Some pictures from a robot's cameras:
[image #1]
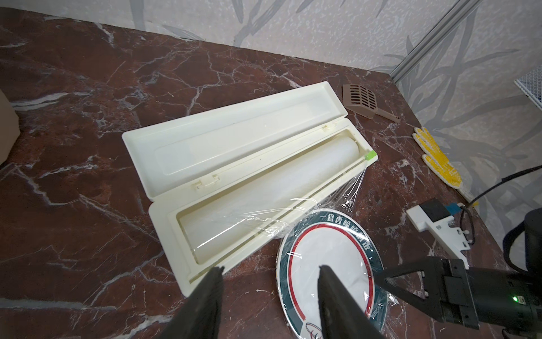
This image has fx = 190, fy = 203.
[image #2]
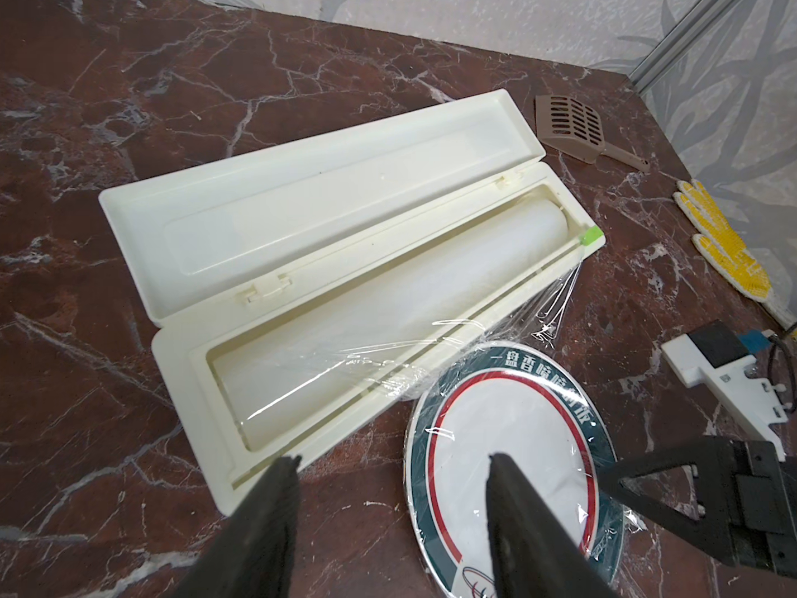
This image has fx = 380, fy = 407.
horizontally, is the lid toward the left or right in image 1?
Left.
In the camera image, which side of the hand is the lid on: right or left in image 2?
Left.
